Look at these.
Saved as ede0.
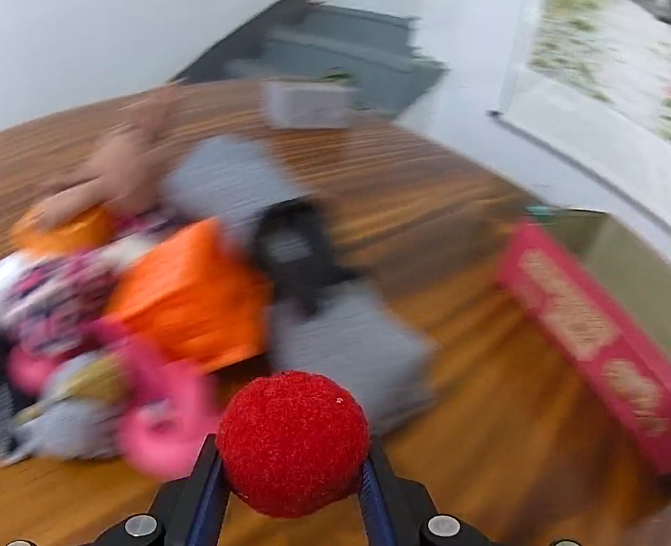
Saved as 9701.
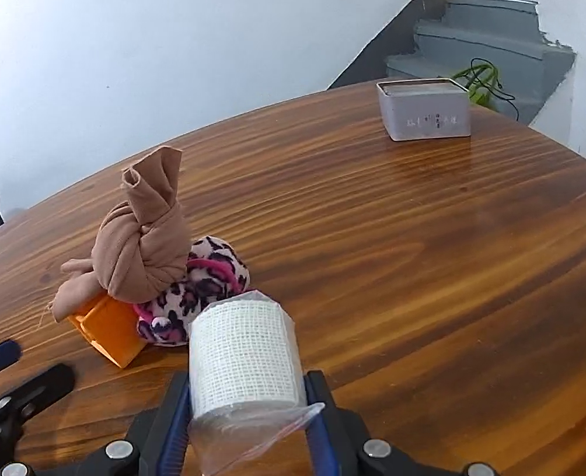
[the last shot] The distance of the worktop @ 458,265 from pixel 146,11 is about 179.3 centimeters.
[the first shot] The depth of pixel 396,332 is 19.9 centimeters.
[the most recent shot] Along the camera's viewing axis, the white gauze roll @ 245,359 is 9.7 centimeters out.
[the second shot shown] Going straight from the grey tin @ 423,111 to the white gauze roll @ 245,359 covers 39.4 centimeters.
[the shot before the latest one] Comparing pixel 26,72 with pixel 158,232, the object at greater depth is pixel 26,72.
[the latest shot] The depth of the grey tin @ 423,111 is 39.6 centimeters.
